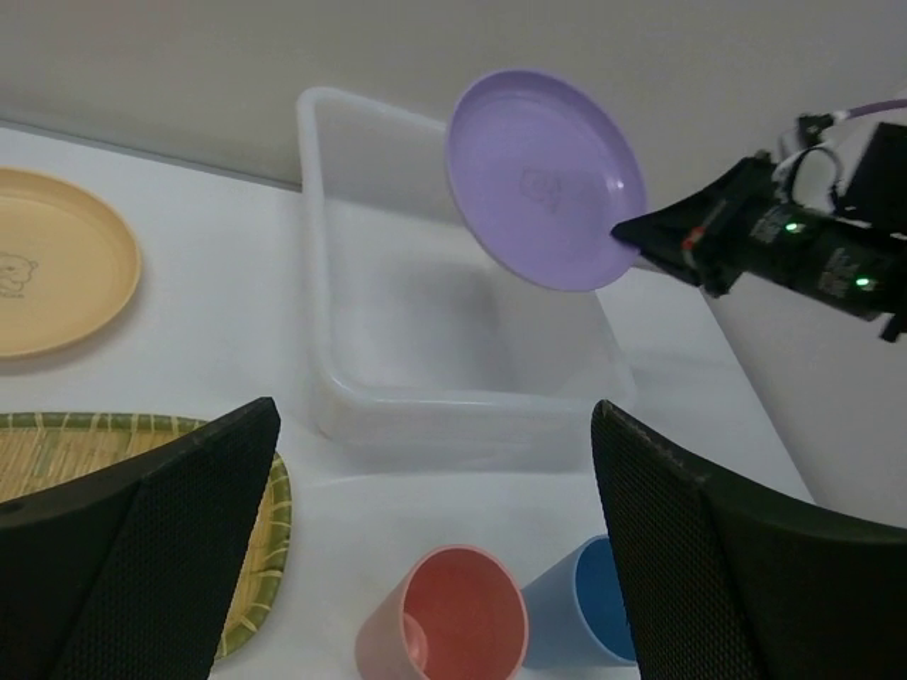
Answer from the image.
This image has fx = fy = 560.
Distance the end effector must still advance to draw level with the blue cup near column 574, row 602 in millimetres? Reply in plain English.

That'd be 21 millimetres.

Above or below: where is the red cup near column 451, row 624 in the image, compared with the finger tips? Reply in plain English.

In the image, the red cup near column 451, row 624 is below the finger tips.

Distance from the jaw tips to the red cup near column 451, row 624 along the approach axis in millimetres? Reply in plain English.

It's 17 millimetres.

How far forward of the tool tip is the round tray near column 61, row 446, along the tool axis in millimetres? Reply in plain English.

Around 103 millimetres to go.

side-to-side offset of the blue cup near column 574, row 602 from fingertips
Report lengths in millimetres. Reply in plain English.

Close to 87 millimetres right.

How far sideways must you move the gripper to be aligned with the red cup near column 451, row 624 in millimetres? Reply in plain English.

Estimate: 4 millimetres right.

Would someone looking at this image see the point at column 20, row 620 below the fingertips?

Yes.

